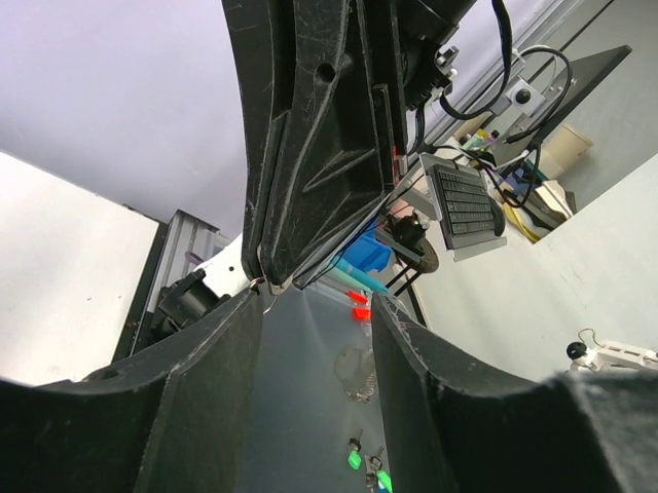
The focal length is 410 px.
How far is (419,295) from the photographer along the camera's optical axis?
10.163ft

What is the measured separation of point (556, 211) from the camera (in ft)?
8.288

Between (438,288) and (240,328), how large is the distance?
2.988 m

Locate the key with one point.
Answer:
(270, 296)

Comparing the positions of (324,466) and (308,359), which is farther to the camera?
(308,359)

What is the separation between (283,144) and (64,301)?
525 mm

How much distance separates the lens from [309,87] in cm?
15.3

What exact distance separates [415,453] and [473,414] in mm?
31

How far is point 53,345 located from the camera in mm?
495

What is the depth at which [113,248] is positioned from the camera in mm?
649

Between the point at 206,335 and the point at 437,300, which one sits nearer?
the point at 206,335

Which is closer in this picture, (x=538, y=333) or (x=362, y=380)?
(x=362, y=380)

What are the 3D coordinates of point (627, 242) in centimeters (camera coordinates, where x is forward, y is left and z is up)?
(207.1, -156.0, 4.3)

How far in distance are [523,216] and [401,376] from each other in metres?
2.846

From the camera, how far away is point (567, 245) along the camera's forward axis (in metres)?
2.327

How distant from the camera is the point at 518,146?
57.7 cm

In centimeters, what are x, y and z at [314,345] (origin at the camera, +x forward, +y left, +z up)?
(80.9, 2.5, -18.9)

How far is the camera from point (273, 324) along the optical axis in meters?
0.777
